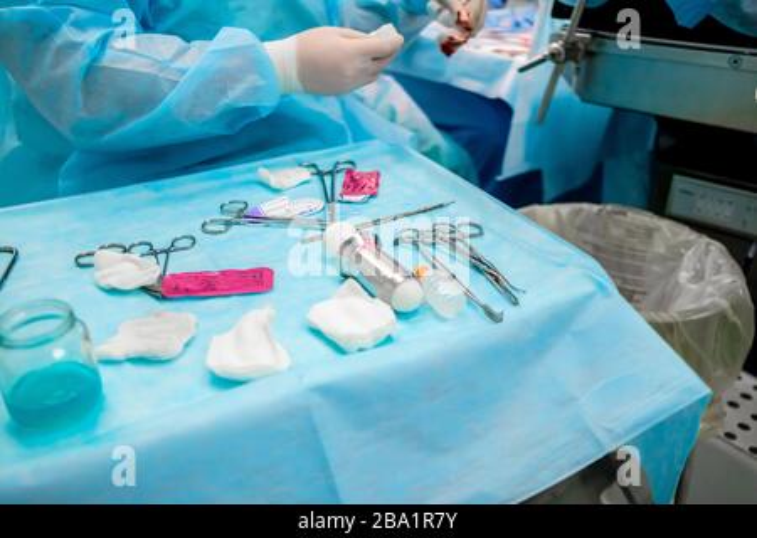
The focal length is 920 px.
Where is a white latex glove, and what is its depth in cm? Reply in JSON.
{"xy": [332, 59], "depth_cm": 120.7}
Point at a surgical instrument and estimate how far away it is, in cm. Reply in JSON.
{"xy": [387, 219], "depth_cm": 109.2}
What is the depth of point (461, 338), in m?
0.896
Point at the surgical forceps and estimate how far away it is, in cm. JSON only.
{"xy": [244, 219], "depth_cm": 109.5}
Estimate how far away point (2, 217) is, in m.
1.105
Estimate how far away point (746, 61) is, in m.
1.258
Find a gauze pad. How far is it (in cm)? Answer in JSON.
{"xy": [150, 338], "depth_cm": 88.3}
